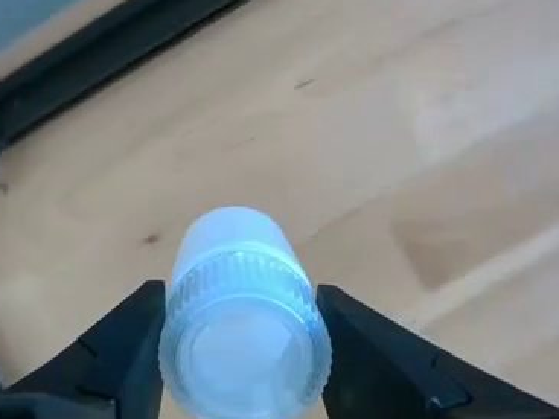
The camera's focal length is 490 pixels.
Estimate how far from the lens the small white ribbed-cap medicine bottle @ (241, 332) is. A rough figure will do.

8 centimetres.

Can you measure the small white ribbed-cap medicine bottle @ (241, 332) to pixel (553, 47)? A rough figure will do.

20 centimetres.

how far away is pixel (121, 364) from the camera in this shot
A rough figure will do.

7 centimetres.

